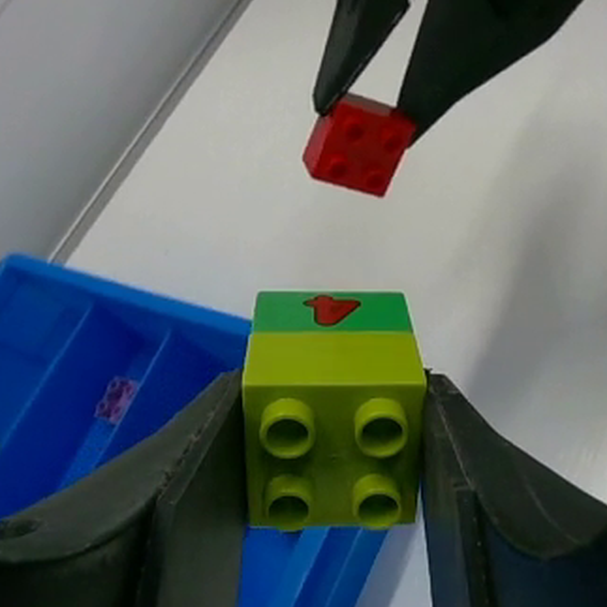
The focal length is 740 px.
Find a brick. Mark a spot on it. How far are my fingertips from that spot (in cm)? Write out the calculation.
Where the fingertips would meet: pixel (336, 389), depth ≈ 14.9 cm
Brick: pixel (333, 442), depth ≈ 12.7 cm
Forward = object depth - fingertip depth = 12.7 - 14.9 = -2.2 cm
Right of the fingertips ≈ 0.1 cm
Down from the fingertips ≈ 0.7 cm
Straight-line distance = √(forward² + right² + down²) = √((-2.2)² + 0.1² + 0.7²) = 2.3 cm
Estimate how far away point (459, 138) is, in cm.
54.1
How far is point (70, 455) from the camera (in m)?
0.514
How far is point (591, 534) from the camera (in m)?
0.071
